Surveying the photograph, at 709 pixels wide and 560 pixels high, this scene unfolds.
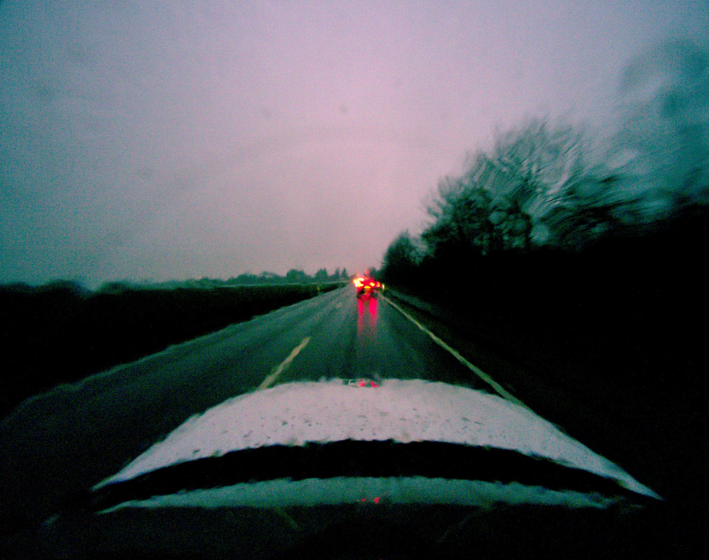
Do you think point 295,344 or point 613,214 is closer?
point 295,344

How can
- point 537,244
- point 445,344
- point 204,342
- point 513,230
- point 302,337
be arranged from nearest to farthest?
point 445,344, point 302,337, point 204,342, point 537,244, point 513,230

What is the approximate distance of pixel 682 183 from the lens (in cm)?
869

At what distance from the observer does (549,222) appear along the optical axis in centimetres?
1213

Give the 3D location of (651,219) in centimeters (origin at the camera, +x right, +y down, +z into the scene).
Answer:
(936, -187, 849)

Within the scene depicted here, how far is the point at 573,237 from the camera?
13.0 metres

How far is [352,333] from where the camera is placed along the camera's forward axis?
24.4 feet

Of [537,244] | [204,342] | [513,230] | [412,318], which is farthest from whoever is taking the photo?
[513,230]

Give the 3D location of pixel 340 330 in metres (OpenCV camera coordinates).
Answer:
(-0.58, 1.54, 7.88)

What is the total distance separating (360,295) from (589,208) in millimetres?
16906

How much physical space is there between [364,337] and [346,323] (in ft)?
7.43

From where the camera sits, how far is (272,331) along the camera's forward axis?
8.20m

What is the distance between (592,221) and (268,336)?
1440 cm

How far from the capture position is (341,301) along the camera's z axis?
18.3 metres

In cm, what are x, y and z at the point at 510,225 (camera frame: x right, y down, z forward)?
(879, -304, 1550)

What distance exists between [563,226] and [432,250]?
8.66m

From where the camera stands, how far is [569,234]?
40.3 ft

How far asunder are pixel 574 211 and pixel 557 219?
1.37 m

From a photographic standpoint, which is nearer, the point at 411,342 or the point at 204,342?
the point at 411,342

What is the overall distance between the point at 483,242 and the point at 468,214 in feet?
6.56

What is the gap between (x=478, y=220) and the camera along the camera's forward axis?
16.5 metres

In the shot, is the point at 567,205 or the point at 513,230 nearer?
the point at 567,205

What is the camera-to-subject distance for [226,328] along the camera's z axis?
9.40 metres
